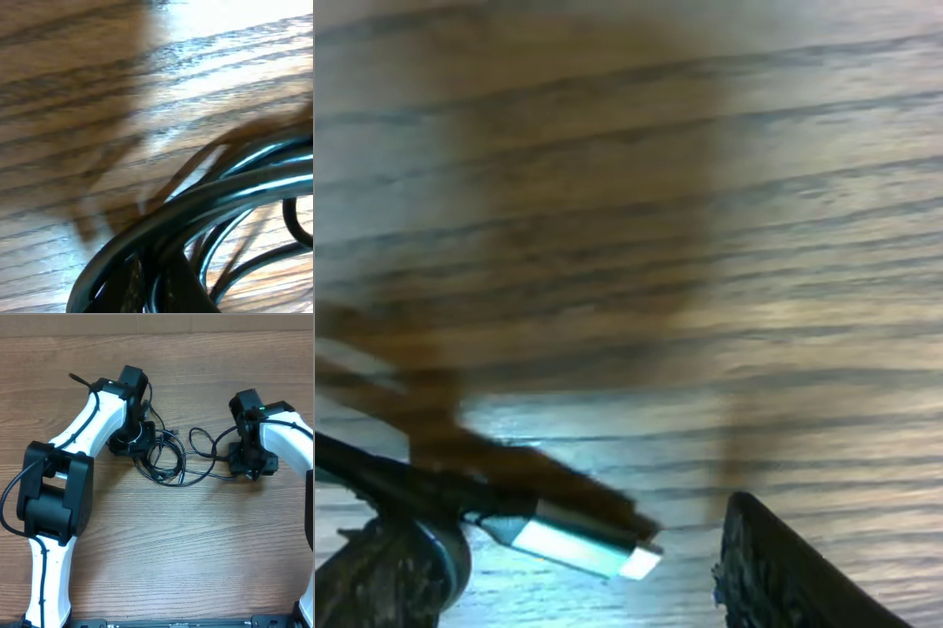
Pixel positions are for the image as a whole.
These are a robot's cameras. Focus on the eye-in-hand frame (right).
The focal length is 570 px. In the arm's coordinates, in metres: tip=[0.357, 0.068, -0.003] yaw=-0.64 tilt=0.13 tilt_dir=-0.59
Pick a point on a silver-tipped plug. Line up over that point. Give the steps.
Silver-tipped plug: at (577, 539)
Spot straight below the gripper: (592, 512)
Offset right in the image: about -0.002 m
Offset up in the image: about -0.004 m
Image right, in the arm's axes = (cos(yaw), sin(yaw)) = (cos(-0.64), sin(-0.64)) = (0.802, -0.597)
Image up, in the arm's axes = (-sin(yaw), cos(yaw)) = (0.597, 0.802)
Move = offset right * image right + offset up * image up = -0.002 * (0.802, -0.597) + (-0.004) * (0.597, 0.802) = (-0.004, -0.002) m
Goal = tip + move = (0.357, 0.068) + (-0.004, -0.002) = (0.353, 0.066) m
Distance to move = sqrt((-0.004)^2 + (-0.002)^2) = 0.004 m
Lined up to begin with (within 0.02 m)? 0.004 < 0.02, so yes
